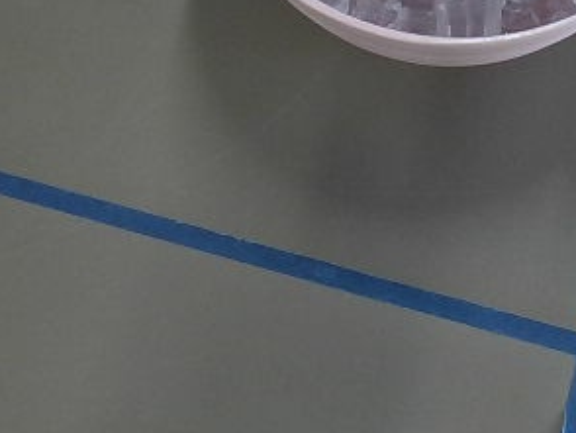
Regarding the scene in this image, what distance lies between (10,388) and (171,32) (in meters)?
0.17

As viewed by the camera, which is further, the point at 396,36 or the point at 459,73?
the point at 459,73

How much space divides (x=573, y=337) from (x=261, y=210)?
0.488 ft

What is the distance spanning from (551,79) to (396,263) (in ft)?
0.37

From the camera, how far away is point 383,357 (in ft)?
1.28

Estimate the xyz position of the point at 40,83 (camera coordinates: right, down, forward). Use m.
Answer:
(-0.113, -0.061, 0.435)

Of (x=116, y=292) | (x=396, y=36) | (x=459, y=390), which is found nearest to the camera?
(x=396, y=36)

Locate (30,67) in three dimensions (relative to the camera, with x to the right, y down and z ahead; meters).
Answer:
(-0.118, -0.069, 0.437)

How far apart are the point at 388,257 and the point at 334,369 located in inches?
2.13

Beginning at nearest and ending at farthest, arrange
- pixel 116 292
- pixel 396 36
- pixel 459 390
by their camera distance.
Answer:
pixel 396 36 → pixel 459 390 → pixel 116 292

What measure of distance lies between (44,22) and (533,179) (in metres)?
0.24

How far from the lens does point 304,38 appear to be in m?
0.42

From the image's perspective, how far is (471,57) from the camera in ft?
1.12

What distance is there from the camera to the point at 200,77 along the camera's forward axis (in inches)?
16.78

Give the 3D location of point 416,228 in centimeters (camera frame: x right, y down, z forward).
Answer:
(5.7, 0.5, 40.1)

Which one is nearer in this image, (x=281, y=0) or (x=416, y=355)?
(x=416, y=355)

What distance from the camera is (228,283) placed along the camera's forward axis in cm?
40.6

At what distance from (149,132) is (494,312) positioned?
0.18 meters

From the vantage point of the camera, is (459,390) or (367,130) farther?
(367,130)

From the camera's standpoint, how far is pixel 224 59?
0.43 meters

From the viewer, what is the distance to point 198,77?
0.43 metres

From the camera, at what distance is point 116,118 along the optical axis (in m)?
0.43

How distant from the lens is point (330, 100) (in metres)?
0.42
